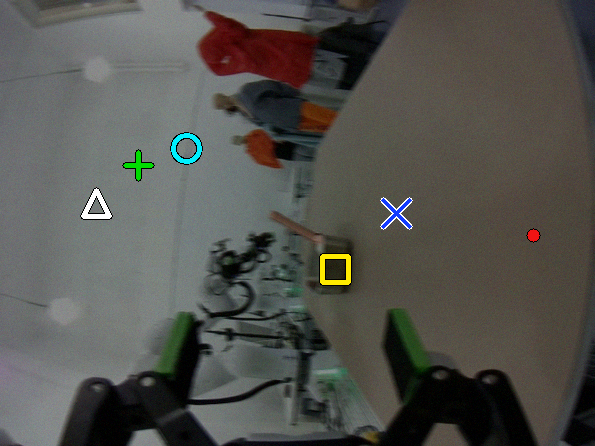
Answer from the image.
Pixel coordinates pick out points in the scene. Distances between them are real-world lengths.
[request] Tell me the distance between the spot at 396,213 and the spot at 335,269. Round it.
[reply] Approx. 0.2m.
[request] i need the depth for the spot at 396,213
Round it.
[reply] Approx. 0.4m.
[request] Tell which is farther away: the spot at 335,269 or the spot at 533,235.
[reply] The spot at 335,269.
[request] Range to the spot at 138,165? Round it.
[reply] Approx. 4.4m.
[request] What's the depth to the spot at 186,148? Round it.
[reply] Approx. 4.6m.
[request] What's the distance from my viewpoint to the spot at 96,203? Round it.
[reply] Approx. 4.1m.
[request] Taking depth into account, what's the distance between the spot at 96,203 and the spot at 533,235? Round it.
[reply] Approx. 4.9m.
